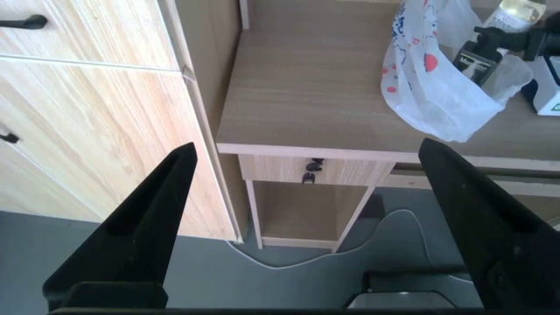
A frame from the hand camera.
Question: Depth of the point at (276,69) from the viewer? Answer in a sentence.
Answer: That's 568 millimetres.

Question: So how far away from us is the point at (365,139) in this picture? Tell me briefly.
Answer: About 474 millimetres from the camera.

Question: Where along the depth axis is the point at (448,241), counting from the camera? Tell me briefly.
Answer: 1089 millimetres or so.

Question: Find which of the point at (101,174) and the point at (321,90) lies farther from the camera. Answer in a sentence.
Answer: I think the point at (101,174).

